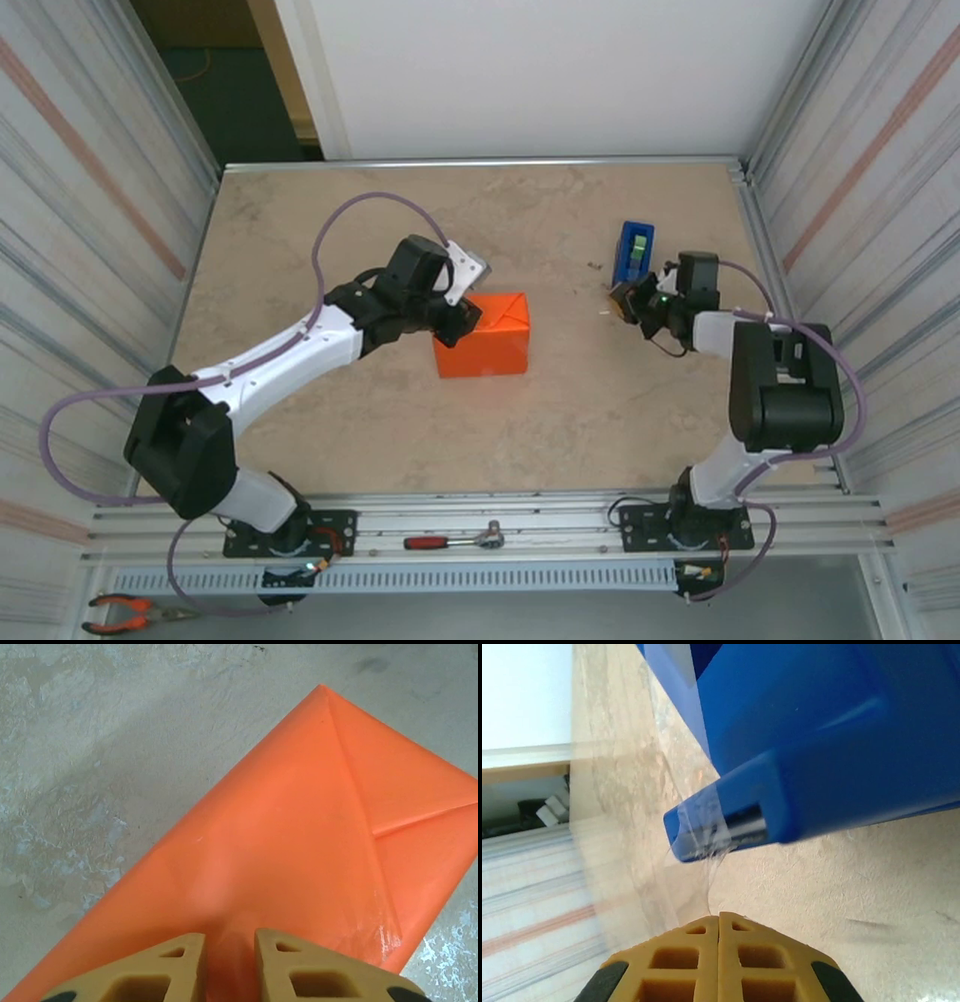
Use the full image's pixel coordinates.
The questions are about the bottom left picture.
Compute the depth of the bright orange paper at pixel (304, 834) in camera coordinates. 100 mm
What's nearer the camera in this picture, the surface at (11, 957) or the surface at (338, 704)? The surface at (338, 704)
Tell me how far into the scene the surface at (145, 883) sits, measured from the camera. 94 mm
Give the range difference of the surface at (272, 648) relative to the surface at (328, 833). 204 mm
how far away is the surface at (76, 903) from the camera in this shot 233 mm
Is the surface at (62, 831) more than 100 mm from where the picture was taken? Yes
